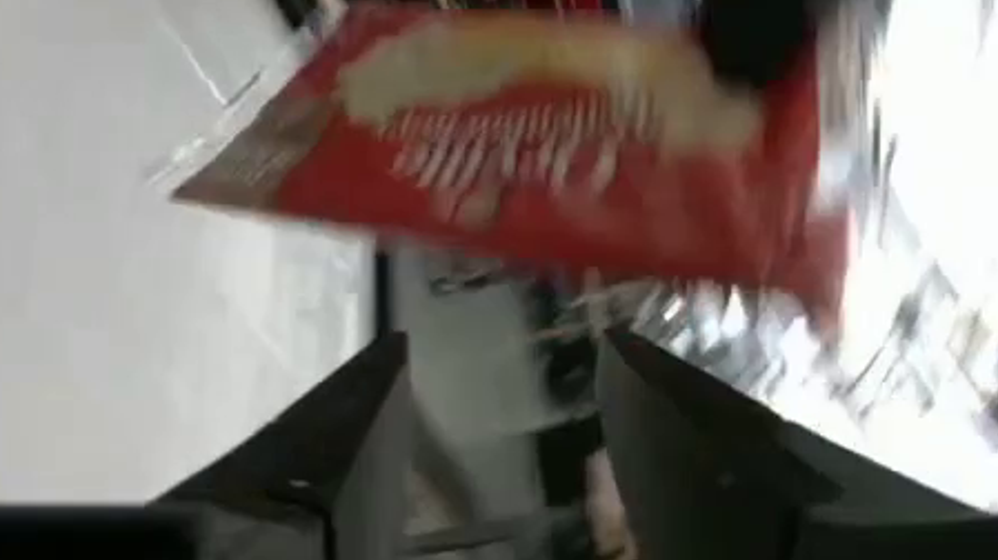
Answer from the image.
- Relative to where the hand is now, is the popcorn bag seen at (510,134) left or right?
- right
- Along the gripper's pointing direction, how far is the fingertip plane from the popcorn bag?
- 10.0 centimeters
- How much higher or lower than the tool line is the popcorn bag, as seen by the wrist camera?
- up by 1.2 centimeters
